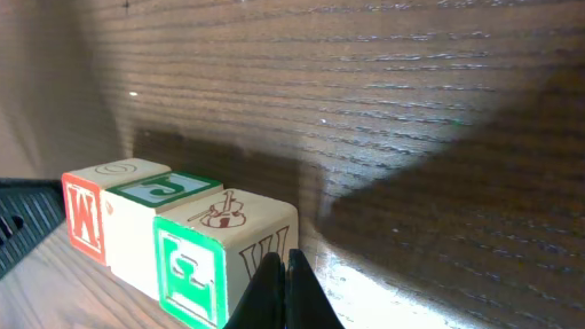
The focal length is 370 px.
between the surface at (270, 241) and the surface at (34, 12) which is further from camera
The surface at (34, 12).

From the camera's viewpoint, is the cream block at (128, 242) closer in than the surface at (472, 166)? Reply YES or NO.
NO.

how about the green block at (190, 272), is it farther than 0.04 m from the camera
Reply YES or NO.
YES.

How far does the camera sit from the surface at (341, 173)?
Roughly 0.10 m.

